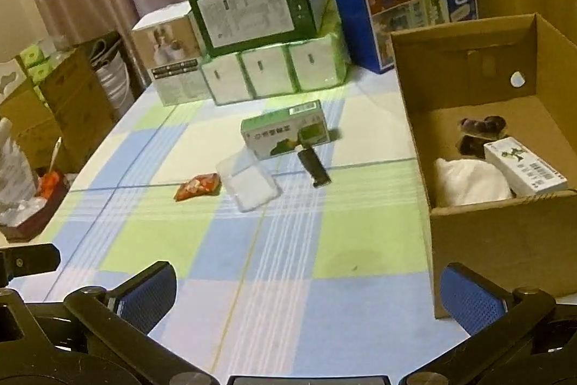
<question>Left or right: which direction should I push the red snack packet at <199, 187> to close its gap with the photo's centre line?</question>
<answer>right</answer>
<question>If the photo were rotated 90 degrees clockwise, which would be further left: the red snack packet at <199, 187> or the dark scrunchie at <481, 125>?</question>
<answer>the red snack packet</answer>
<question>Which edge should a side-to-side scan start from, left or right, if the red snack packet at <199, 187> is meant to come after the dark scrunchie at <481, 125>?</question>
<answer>right</answer>
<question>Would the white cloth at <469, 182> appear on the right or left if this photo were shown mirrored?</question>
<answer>left</answer>
